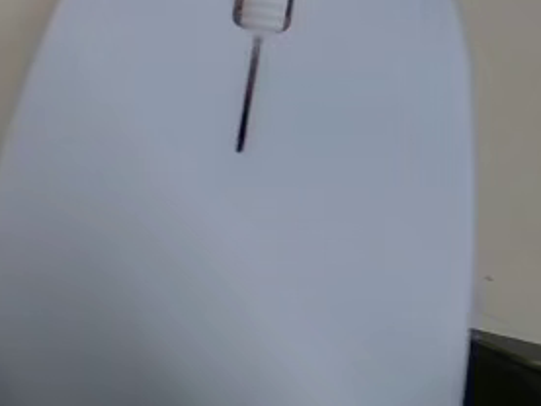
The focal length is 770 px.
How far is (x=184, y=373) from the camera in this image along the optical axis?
0.072 m

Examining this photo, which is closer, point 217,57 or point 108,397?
point 108,397

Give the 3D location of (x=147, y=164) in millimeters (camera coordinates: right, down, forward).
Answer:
(-14, -4, 85)

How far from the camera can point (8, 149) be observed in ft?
0.278

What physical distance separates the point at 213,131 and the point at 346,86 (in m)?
0.019

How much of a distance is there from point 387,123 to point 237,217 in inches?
0.95

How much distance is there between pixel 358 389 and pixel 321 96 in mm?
38

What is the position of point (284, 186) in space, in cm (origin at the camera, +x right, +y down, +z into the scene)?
(0.1, -0.2, 8.7)

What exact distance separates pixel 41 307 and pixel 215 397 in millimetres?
20

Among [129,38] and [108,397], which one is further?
[129,38]

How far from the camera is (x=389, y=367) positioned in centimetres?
7.7

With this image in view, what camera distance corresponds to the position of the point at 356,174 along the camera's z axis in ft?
0.297

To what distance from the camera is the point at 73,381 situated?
0.237 ft

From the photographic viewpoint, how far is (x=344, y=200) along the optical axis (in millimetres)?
88

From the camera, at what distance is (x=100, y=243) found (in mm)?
79

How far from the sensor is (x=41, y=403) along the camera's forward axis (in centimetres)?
7.2

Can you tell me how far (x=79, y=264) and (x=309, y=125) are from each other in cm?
3.2

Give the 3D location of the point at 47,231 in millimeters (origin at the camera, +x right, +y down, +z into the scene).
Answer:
(-23, 3, 79)

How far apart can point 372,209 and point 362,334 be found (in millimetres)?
16

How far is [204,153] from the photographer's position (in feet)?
0.287
